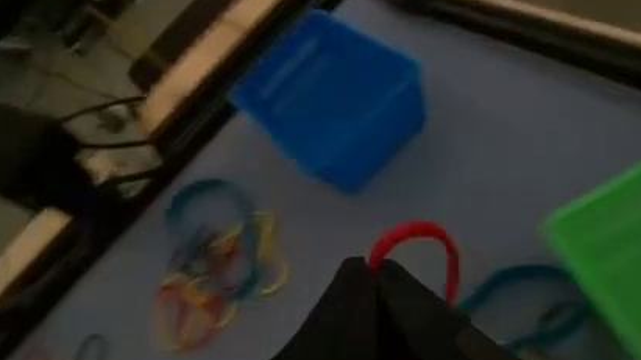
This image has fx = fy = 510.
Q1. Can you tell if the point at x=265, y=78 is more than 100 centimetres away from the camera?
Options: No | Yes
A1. No

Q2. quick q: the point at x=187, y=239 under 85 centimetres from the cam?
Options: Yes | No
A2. Yes

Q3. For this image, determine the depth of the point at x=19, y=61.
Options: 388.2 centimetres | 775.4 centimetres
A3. 388.2 centimetres

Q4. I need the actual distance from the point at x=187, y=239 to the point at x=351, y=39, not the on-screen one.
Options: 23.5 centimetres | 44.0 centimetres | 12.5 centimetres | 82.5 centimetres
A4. 23.5 centimetres

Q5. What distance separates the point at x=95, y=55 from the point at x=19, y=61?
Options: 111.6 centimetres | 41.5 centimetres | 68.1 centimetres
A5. 111.6 centimetres

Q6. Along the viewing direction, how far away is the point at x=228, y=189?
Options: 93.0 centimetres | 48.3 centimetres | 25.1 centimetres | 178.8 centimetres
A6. 48.3 centimetres

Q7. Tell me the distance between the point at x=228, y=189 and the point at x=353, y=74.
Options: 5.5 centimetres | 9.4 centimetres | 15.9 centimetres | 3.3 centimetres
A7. 15.9 centimetres

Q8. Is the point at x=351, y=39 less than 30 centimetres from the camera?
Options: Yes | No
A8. No

